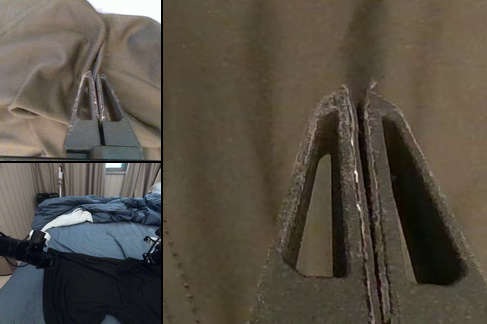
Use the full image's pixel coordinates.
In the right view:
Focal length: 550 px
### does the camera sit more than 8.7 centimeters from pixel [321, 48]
yes

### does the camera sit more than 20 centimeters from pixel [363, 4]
no

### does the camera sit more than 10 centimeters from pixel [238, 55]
yes

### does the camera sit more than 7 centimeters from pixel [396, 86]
yes

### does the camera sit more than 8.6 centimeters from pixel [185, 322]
yes

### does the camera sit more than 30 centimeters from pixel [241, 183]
no

